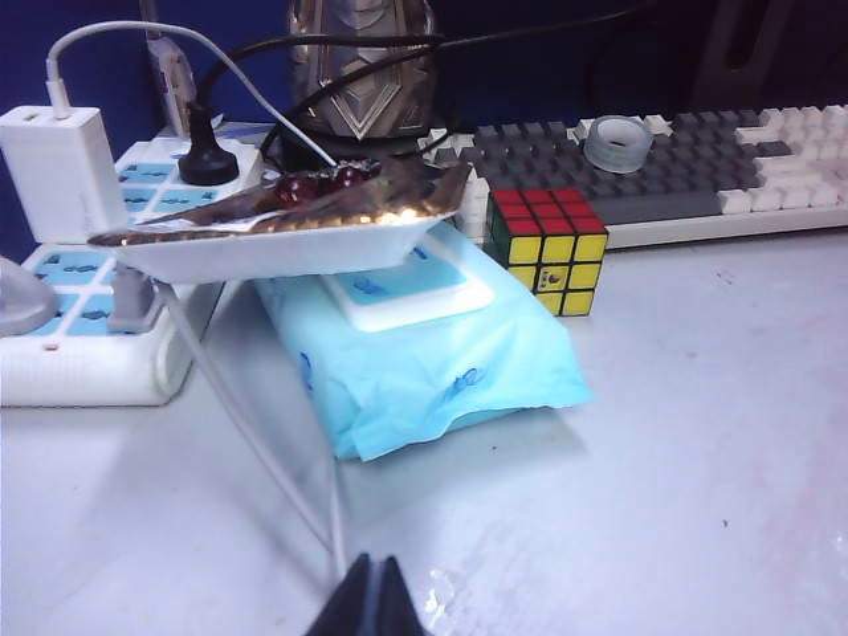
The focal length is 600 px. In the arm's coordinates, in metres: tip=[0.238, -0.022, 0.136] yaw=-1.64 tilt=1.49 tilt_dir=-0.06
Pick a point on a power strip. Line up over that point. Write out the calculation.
Power strip: at (78, 331)
Going straight down, the gripper lands: below the image
Error right in the image ≈ -0.158 m
Error up in the image ≈ 0.170 m
Image right, in the arm's axes = (cos(yaw), sin(yaw)) = (cos(-1.64), sin(-1.64)) = (-0.069, -0.998)
Image up, in the arm's axes = (-sin(yaw), cos(yaw)) = (0.998, -0.069)
Move = error right × image right + error up × image up = -0.158 × (-0.069, -0.998) + 0.170 × (0.998, -0.069) = (0.181, 0.146) m
New position = tip + move = (0.238, -0.022) + (0.181, 0.146) = (0.419, 0.124) m
Length of the move = √(0.181² + 0.146²) = 0.233 m
Lined up to begin with (within 0.02 m)? 0.233 ≥ 0.02, so no
